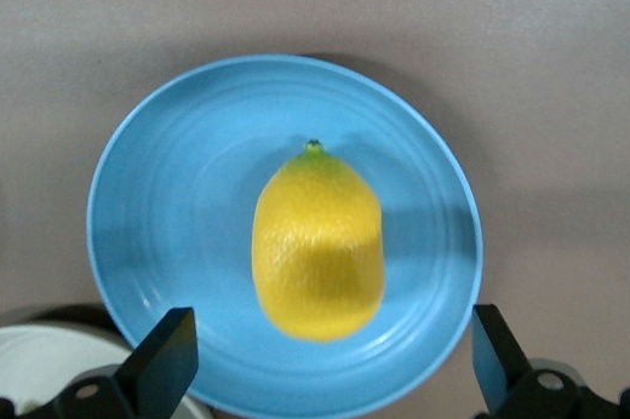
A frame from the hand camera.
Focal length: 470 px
- Should a planner that only sees the left half of the picture be able to grasp the blue plate at x=187, y=164?
- Yes
- If the blue plate at x=187, y=164 were pushed directly away from the centre of the photo, which way would it move in the image, right or left?
- Left
